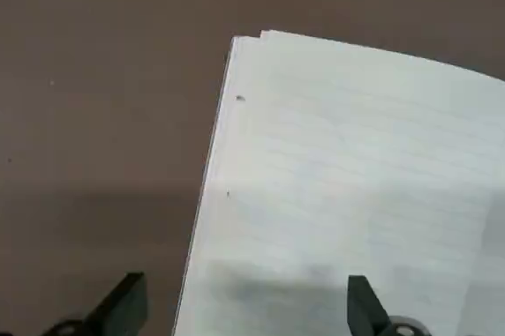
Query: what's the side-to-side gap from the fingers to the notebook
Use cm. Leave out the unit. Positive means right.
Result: 7.4
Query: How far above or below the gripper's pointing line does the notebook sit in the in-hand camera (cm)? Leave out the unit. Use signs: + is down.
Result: -4.7
